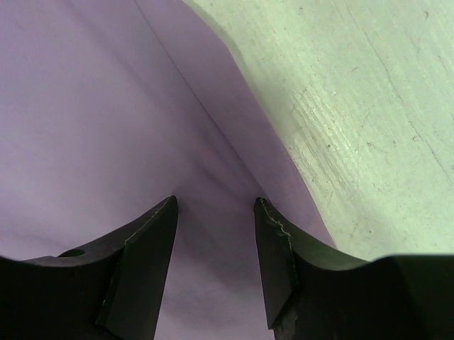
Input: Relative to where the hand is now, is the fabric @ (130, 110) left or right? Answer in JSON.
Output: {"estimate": "left"}
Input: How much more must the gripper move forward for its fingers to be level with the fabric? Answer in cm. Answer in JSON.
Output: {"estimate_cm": 2.9}
